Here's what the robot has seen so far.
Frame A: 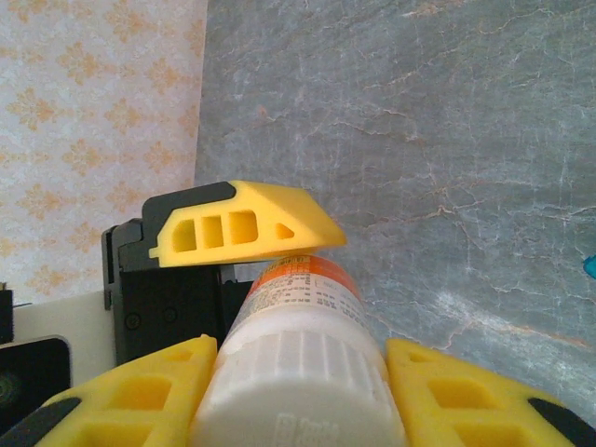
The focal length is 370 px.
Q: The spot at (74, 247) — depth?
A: 627 mm
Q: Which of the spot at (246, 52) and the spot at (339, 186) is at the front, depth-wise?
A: the spot at (339, 186)
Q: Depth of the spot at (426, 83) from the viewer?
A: 301 mm
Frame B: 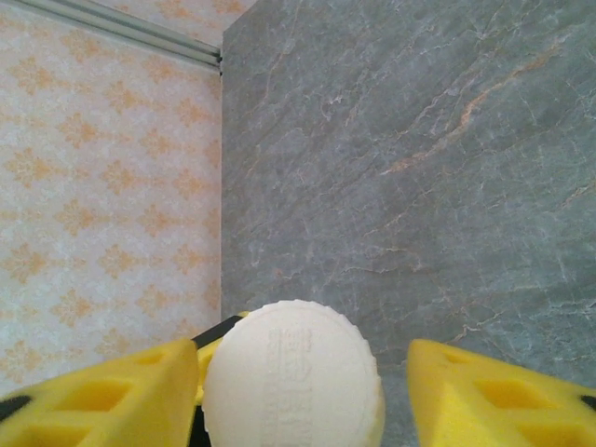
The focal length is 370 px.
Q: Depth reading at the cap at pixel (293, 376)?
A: 88 mm
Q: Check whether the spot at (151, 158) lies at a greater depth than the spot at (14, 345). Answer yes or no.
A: yes
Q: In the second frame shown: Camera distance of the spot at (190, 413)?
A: 87 mm
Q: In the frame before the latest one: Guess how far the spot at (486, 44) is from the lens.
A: 263 mm
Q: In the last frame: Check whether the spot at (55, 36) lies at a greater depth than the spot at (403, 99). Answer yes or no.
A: yes
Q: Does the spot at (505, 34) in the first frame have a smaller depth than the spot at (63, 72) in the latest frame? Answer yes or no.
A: yes
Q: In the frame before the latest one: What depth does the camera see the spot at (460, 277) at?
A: 298 mm
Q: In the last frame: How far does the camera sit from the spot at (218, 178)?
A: 742 mm
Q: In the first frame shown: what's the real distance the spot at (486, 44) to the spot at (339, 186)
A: 181 mm
